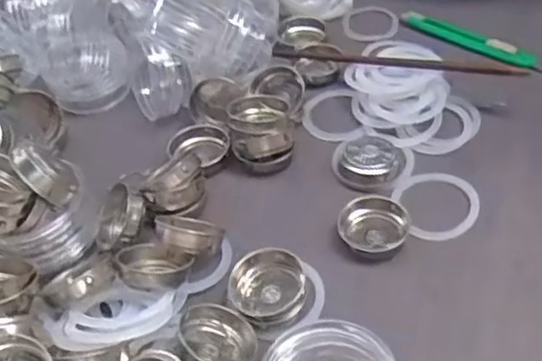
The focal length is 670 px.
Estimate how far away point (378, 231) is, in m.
0.422
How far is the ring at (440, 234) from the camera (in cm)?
45.1
